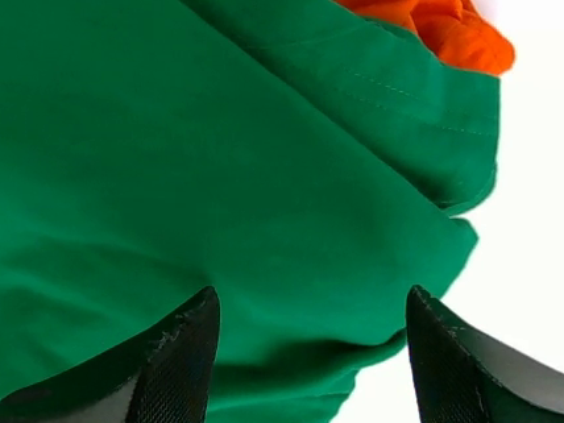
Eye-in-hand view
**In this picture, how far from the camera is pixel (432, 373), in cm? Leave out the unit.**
11.2

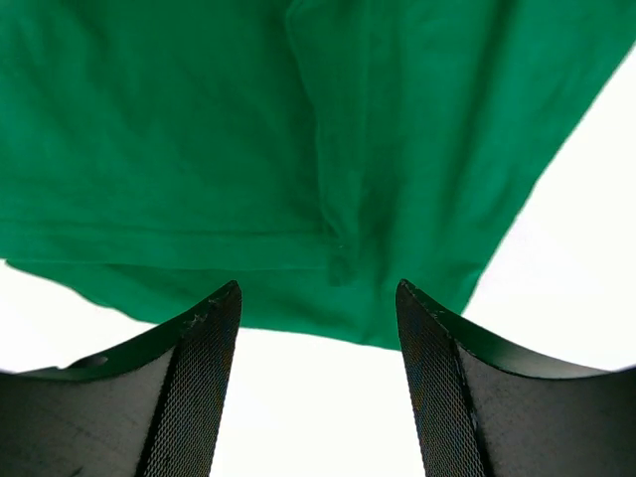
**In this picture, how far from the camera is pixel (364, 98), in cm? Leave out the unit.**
17.9

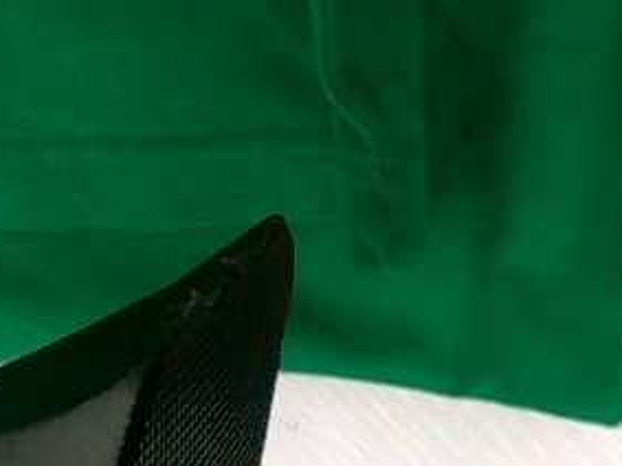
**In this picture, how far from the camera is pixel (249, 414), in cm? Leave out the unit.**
12.8

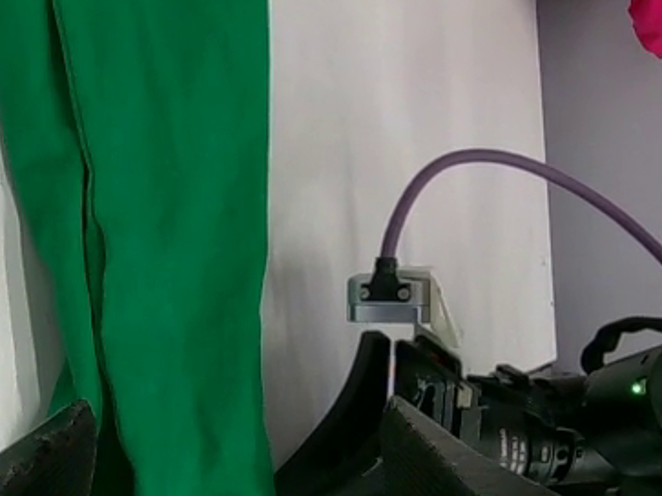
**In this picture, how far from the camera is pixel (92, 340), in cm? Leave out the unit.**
26.6

